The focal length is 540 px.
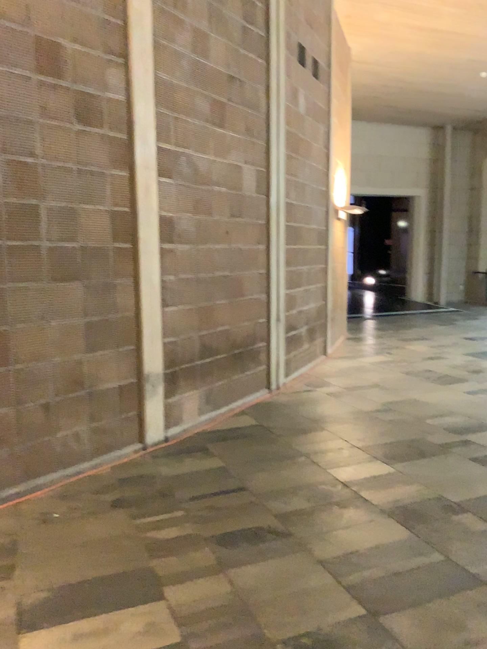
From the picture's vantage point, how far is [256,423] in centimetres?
481

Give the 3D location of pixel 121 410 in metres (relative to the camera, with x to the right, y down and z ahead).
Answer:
(-0.92, 0.66, 4.03)

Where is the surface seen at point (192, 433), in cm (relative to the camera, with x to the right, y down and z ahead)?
(-44, 93, 455)

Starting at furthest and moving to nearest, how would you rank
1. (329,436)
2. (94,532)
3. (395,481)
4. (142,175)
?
(329,436), (142,175), (395,481), (94,532)

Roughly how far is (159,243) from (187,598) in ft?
8.60

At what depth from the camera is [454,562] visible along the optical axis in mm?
2607

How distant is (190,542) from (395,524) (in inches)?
44.2

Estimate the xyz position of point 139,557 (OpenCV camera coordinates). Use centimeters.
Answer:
(-52, 117, 268)

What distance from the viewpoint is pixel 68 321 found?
11.8 feet

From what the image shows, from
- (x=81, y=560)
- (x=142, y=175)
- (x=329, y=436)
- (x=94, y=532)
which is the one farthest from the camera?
(x=329, y=436)

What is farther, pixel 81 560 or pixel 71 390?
pixel 71 390

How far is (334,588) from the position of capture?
2.43 meters

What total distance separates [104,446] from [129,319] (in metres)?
0.94

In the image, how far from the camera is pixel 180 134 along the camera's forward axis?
14.2 ft

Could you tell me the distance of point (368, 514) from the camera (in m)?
3.08

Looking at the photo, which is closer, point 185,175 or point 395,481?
point 395,481

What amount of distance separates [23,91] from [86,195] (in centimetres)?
71

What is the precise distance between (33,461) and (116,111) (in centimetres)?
243

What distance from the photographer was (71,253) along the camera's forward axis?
3.56m

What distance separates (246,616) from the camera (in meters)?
2.25

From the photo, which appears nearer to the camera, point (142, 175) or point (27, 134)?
point (27, 134)

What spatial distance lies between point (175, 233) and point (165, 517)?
2229mm

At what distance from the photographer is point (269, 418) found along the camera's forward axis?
16.3 ft
